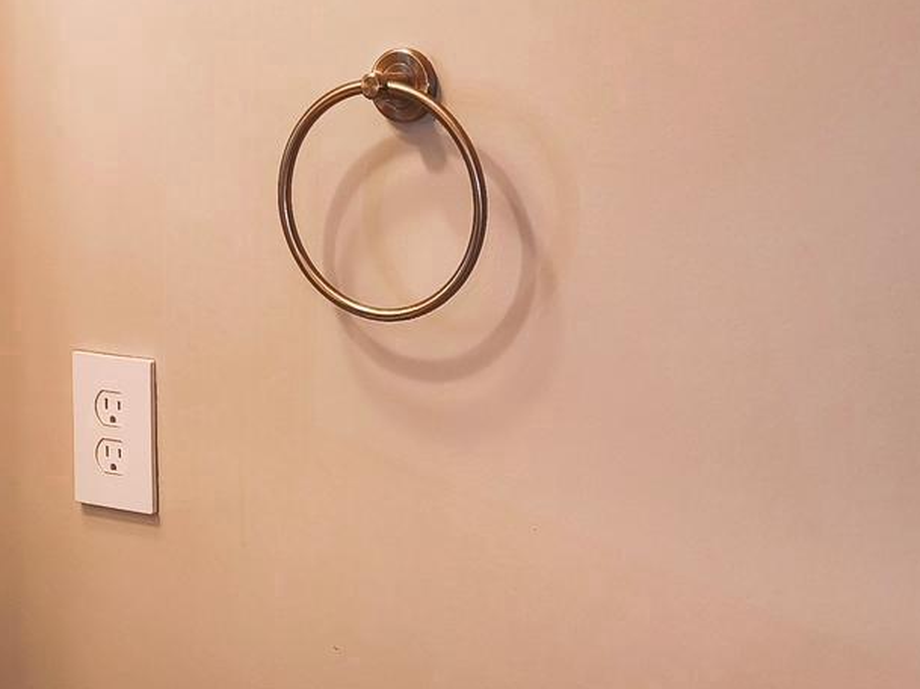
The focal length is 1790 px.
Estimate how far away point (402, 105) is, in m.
1.230
